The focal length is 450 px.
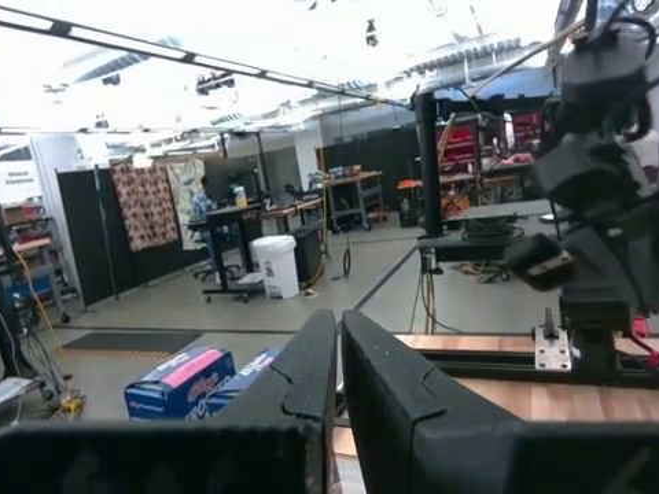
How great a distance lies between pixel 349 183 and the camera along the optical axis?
5971 millimetres

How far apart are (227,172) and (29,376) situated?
2.601 meters

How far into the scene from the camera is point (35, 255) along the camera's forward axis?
4497 mm

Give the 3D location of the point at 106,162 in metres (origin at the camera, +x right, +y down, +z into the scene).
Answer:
(-2.741, -1.037, 5.266)

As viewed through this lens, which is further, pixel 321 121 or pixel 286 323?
pixel 321 121

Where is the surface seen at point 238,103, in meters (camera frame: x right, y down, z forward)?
(-1.166, -1.820, 5.588)

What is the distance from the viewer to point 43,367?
3148 millimetres

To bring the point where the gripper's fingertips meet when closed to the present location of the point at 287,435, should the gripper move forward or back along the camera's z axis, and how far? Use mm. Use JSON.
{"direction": "back", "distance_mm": 75}

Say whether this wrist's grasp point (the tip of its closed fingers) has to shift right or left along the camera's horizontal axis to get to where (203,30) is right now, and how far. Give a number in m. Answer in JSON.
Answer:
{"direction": "left", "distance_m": 1.241}

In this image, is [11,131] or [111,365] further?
[11,131]

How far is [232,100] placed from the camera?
5563 millimetres

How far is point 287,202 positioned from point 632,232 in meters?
5.212

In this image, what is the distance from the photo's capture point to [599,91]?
0.376 meters

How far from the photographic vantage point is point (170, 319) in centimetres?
424.4

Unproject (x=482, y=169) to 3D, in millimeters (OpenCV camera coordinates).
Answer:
(1389, -708, 4176)

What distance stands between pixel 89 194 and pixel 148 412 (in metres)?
5.393

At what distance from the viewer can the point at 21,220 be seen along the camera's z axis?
180.68 inches

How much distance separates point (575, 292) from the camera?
2.246ft

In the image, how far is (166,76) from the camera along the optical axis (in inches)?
213.58

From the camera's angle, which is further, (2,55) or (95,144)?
(95,144)

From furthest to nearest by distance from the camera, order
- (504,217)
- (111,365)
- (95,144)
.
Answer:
1. (95,144)
2. (111,365)
3. (504,217)

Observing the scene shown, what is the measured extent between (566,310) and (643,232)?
1.256ft

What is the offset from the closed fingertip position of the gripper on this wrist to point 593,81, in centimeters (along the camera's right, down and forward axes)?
(21.0, -15.3, 26.2)

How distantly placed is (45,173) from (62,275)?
1152mm

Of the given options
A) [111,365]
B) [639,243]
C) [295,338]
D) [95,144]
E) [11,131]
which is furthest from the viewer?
[95,144]

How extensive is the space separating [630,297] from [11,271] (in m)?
3.317

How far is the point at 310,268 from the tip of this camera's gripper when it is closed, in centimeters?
460.8
